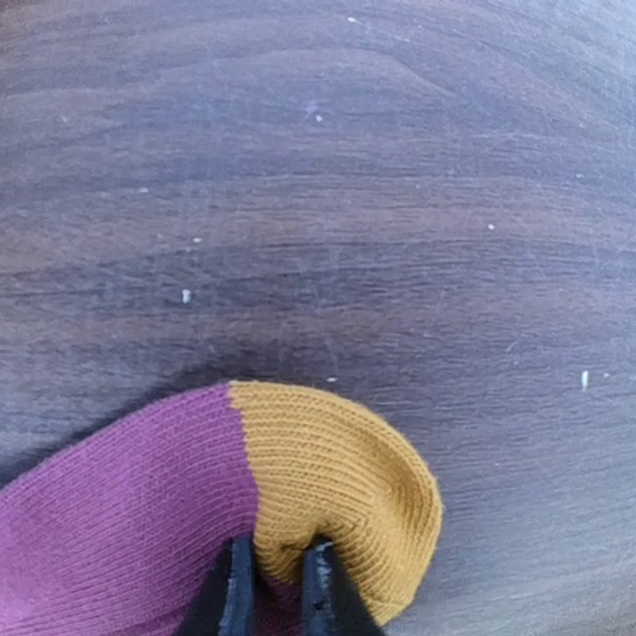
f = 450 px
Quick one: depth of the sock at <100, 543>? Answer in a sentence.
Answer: I'd estimate 9 centimetres.
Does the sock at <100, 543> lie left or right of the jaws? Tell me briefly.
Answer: Left for the sock at <100, 543>.
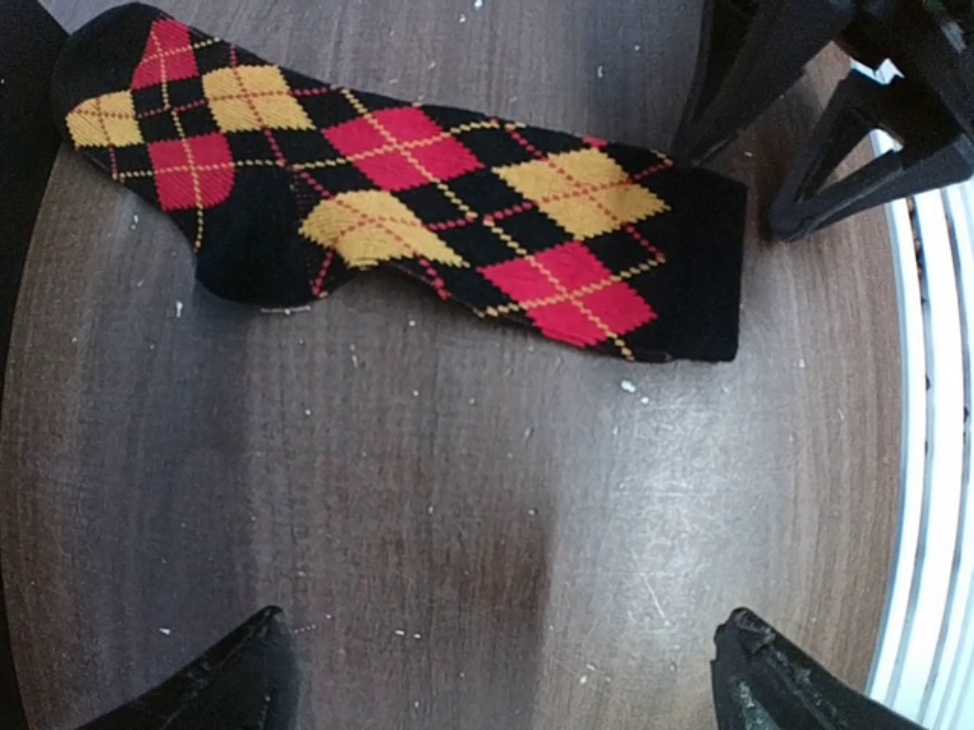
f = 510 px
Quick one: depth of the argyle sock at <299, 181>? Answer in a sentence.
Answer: I'd estimate 16 centimetres.
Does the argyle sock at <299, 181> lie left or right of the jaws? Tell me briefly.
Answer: Left for the argyle sock at <299, 181>.
